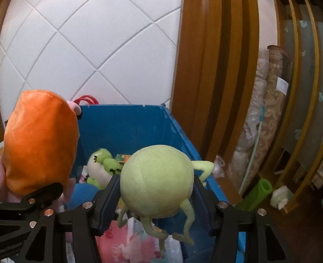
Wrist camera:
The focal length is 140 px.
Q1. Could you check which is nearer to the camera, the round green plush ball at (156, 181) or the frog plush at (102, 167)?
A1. the round green plush ball

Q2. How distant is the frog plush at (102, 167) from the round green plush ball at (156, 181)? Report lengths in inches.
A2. 16.1 in

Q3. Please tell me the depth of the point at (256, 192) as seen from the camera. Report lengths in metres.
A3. 0.832 m

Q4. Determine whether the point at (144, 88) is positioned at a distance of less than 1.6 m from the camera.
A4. yes

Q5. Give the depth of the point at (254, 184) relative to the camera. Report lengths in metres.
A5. 0.951 m

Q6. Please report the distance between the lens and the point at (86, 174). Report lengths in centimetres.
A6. 51.2 cm

